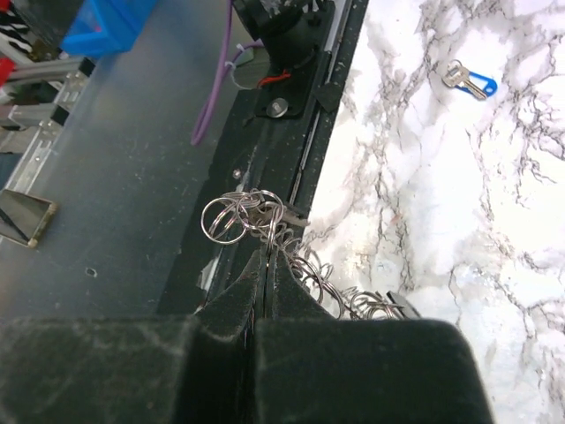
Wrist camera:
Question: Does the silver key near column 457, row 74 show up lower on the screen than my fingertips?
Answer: no

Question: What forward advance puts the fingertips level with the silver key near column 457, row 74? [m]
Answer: 0.271 m

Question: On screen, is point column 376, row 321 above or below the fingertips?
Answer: below

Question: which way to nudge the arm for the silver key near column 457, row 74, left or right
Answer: right

